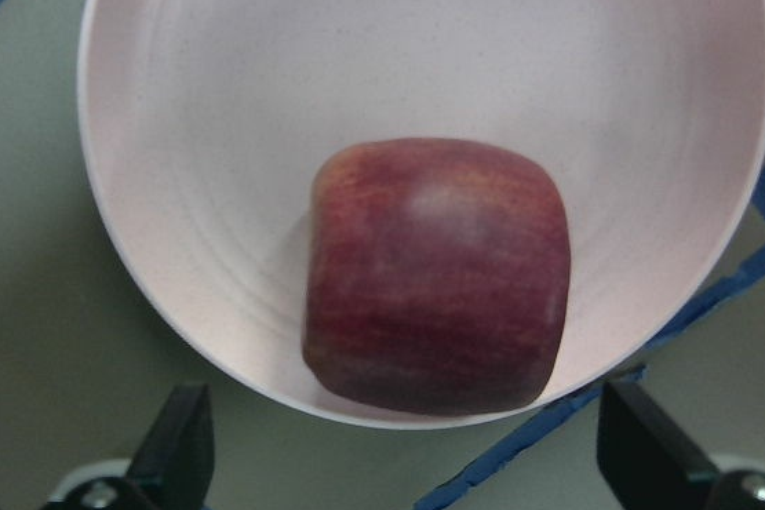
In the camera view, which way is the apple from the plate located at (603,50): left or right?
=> left
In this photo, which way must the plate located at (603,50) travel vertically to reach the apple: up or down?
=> down
